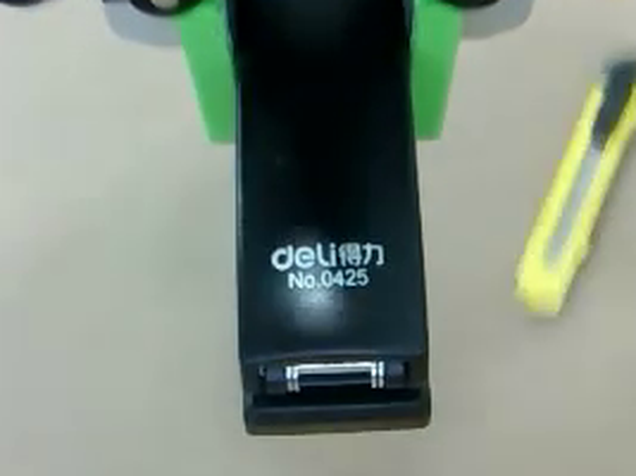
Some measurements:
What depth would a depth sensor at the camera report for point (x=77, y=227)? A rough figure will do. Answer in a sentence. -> Measured from the camera, point (x=77, y=227) is 48 centimeters away.
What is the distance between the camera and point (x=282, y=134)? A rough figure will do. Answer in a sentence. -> In camera coordinates, point (x=282, y=134) has a depth of 13 centimeters.
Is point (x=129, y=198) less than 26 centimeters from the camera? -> No
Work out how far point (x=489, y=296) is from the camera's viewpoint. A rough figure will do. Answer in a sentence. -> The estimated depth of point (x=489, y=296) from the camera is 40 centimeters.
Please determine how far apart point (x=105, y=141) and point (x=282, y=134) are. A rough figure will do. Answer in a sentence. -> The estimated distance from point (x=282, y=134) to point (x=105, y=141) is 39 centimeters.
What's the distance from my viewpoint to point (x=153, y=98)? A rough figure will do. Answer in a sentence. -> Along the camera's viewing axis, point (x=153, y=98) is 51 centimeters out.
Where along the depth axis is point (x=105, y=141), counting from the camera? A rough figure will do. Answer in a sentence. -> The camera is separated from point (x=105, y=141) by 50 centimeters.
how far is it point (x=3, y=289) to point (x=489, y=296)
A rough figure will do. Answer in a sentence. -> The straight-line distance between point (x=3, y=289) and point (x=489, y=296) is 27 centimeters.
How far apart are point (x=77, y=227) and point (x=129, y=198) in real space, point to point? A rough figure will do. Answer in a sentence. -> distance from point (x=77, y=227) to point (x=129, y=198) is roughly 3 centimeters
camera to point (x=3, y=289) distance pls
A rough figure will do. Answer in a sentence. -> The picture puts point (x=3, y=289) at a depth of 47 centimeters.
